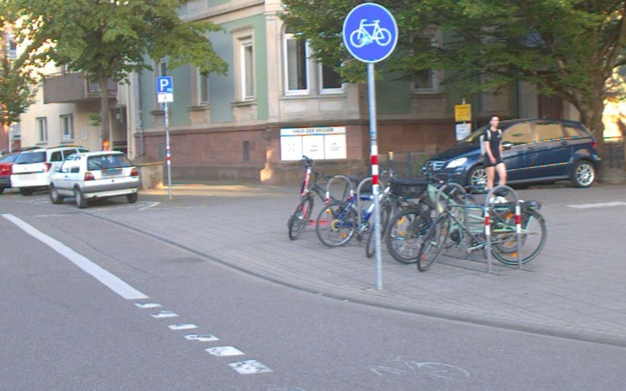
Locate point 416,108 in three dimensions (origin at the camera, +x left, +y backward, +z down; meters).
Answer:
(-3.36, -33.88, -2.70)

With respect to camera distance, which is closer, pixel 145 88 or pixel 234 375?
pixel 234 375

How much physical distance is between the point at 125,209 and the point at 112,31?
19.0 ft

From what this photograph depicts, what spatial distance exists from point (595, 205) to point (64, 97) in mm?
30918

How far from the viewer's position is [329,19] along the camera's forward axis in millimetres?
28577

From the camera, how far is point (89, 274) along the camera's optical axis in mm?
13702

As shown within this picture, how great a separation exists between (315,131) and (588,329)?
23178 millimetres

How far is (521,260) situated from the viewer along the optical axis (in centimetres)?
1241

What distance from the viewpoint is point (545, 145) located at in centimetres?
2408

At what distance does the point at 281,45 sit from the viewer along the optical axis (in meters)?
32.0

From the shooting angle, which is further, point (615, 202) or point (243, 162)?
point (243, 162)

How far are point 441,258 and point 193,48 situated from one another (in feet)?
75.1

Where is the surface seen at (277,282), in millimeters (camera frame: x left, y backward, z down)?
(423, -12567, 993)

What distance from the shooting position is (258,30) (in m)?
34.5

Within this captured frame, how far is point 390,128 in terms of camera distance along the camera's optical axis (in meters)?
33.4

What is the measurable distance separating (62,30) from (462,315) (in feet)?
76.9

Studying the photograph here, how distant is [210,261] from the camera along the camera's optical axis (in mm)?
15077

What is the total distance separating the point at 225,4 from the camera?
36.2m

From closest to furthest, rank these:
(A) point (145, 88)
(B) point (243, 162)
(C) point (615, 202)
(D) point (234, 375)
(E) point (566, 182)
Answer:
(D) point (234, 375)
(C) point (615, 202)
(E) point (566, 182)
(B) point (243, 162)
(A) point (145, 88)

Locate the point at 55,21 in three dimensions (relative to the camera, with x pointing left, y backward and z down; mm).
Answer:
(8661, -34985, -5571)

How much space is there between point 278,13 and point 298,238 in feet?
54.6

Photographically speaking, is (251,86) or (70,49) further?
(251,86)

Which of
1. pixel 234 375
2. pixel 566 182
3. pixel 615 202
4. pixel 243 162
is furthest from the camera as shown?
pixel 243 162
